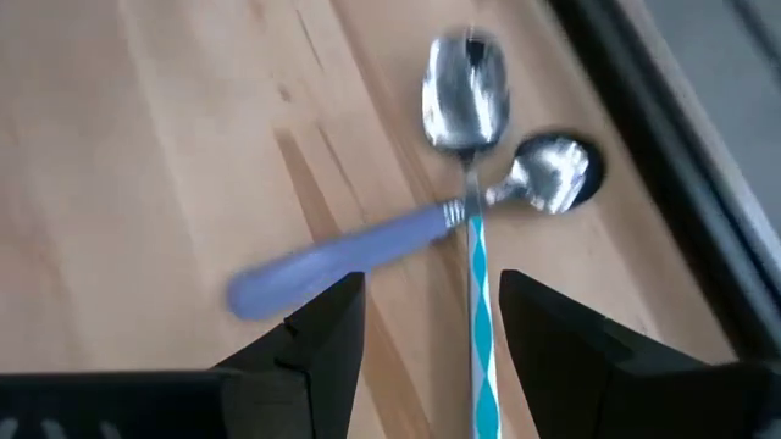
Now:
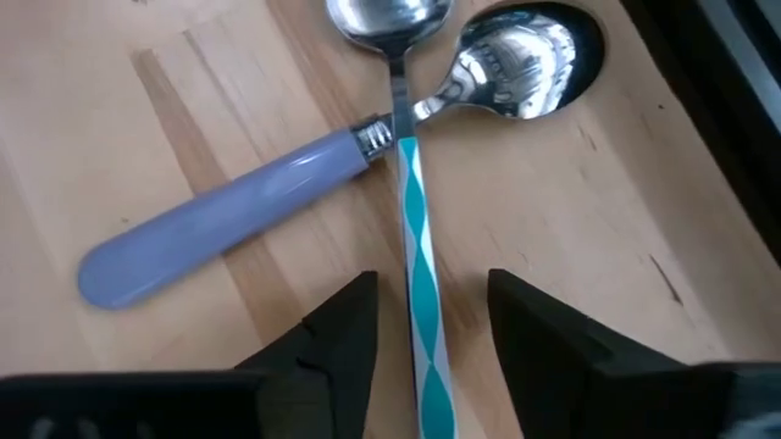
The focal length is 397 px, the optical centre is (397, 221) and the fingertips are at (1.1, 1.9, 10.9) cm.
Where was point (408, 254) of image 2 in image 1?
[472, 300]
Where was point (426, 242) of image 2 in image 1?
[487, 294]
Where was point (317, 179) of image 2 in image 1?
[410, 241]
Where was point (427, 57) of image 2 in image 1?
[490, 161]
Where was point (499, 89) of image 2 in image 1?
[537, 188]
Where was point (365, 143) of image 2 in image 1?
[446, 216]
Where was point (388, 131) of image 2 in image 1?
[462, 210]
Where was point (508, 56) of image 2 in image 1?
[543, 167]
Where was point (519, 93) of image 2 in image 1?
[549, 192]
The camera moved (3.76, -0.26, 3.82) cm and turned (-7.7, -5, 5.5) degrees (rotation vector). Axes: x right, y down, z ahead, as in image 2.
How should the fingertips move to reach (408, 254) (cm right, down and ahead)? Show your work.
Match in image 1: (472, 300)
Lens distortion: small
With the camera's turn undone = (472, 300) rotated by (7.7, 5, -5.5) degrees = (512, 238)
Shift in x = 512 - 408 = 104 px
Pixels from centre = 512 - 397 = 115 px
Depth = (focal length * move right - pixels from centre * move ahead) / shift = (397 * 3.76 - 115 * 3.82) / 104 = (1492.72 - 439.3) / 104 = 1053.42 / 104 = 10.1 cm
Right of the camera = (x - centre x) * depth / focal length = (408 - 397) * 10.1 / 397 = 0.3 cm
Down from the camera = (y - centre y) * depth / focal length = (254 - 221) * 10.1 / 397 = 0.8 cm
From the fingertips = (right, down, depth) - fingertips = (0.3, 0.8, 10.1) - (1.1, 1.9, 10.9) = (-0.8, -1.1, -0.8) cm
Would the fingertips close on that exact spot? maybe
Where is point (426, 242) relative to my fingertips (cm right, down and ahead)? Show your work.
Match in image 1: (487, 294)
Lens distortion: small
With the camera's turn undone = (487, 294) rotated by (7.7, 5, -5.5) degrees = (527, 230)
Shift in x = 527 - 426 = 101 px
Pixels from centre = 527 - 397 = 130 px
Depth = (focal length * move right - pixels from centre * move ahead) / shift = (397 * 3.76 - 130 * 3.82) / 101 = (1492.72 - 496.6) / 101 = 996.12 / 101 = 9.9 cm
Right of the camera = (x - centre x) * depth / focal length = (426 - 397) * 9.9 / 397 = 0.7 cm
Down from the camera = (y - centre y) * depth / focal length = (242 - 221) * 9.9 / 397 = 0.5 cm
From the fingertips = (right, down, depth) - fingertips = (0.7, 0.5, 9.9) - (1.1, 1.9, 10.9) = (-0.4, -1.4, -1.0) cm
Would the fingertips close on that exact spot? maybe
